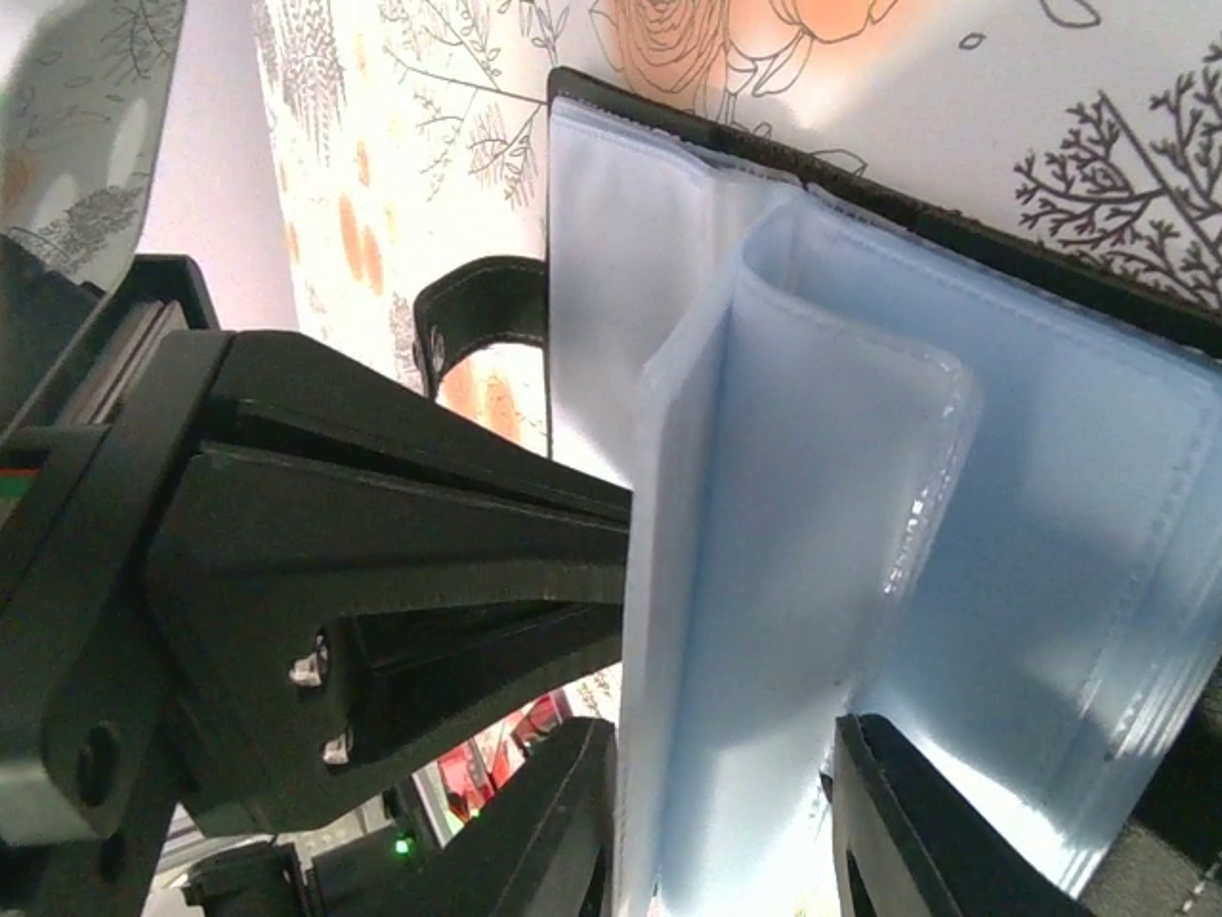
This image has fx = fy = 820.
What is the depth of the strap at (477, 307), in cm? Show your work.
Actual size: about 1.8 cm
Endpoints: (461, 265), (492, 345)
Apparent size = sqrt((492 - 461)^2 + (345 - 265)^2) = 86 px
Depth = focal length * actual size / apparent size = 820 * 1.8 / 86 = 17.2 cm
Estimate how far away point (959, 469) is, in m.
0.09
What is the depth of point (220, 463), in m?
0.10
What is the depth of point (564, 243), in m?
0.16
